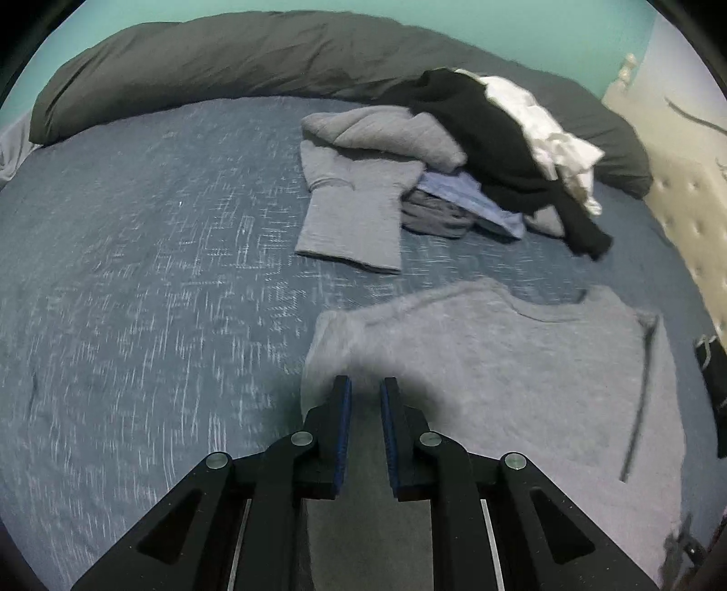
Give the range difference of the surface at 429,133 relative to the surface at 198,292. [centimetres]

6.2 cm.

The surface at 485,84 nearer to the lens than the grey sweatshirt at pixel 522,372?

No.

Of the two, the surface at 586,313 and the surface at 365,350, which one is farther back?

The surface at 586,313.

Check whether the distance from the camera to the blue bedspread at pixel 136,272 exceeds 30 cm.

No.

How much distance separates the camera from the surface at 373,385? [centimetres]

15.0 cm.

